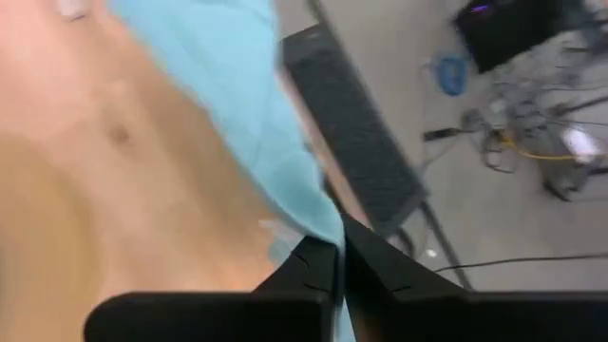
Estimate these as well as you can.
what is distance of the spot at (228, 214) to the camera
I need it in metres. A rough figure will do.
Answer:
about 0.44m
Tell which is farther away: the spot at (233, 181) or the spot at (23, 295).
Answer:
the spot at (233, 181)
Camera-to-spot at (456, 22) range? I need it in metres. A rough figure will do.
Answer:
about 2.16m
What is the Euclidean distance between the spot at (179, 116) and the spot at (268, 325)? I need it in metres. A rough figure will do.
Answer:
about 0.45m
